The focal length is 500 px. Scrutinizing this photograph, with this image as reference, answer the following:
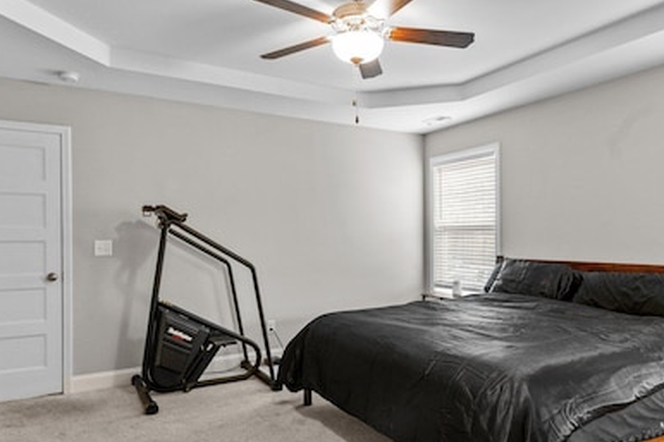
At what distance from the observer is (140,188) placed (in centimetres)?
429

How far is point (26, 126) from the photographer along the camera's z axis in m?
3.86

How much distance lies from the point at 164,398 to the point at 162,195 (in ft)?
5.56

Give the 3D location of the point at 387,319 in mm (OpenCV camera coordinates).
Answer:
(365, 644, 3232)

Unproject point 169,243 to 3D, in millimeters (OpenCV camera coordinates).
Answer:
(-1416, 201, 4358)

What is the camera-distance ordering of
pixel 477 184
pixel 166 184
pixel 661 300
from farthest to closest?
pixel 477 184 → pixel 166 184 → pixel 661 300

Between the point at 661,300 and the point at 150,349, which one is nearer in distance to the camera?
the point at 661,300

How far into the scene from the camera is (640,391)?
223cm

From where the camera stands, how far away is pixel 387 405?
2.56 m

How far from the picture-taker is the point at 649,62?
3.58 meters

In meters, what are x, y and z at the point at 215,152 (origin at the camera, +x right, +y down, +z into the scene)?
(-1.07, -0.63, 4.63)

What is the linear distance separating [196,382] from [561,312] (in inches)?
108

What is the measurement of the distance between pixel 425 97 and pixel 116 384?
370 cm

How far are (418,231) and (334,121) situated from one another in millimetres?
1706

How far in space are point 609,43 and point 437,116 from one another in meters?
1.91

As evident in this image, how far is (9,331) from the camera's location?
12.3 ft

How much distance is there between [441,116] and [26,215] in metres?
3.80

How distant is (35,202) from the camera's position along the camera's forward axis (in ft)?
12.7

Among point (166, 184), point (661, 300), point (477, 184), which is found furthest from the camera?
point (477, 184)

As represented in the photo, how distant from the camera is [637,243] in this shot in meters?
3.77

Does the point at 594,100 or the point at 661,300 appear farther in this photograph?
the point at 594,100

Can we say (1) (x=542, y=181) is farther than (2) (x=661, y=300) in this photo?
Yes

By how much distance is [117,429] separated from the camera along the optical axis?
320 centimetres
